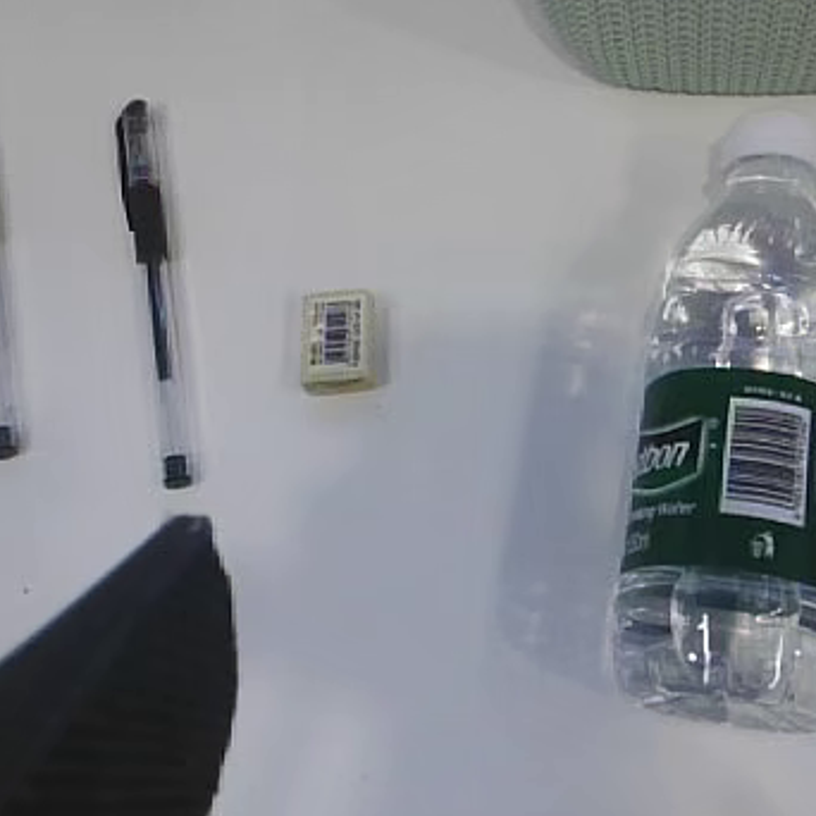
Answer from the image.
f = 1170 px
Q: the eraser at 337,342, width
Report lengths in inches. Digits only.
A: 1.0
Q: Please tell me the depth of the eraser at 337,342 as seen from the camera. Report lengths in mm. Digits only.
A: 374
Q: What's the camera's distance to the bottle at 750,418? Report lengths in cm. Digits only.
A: 30.0
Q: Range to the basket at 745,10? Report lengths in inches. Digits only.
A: 14.0
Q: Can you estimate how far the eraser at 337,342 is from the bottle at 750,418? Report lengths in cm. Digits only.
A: 14.0
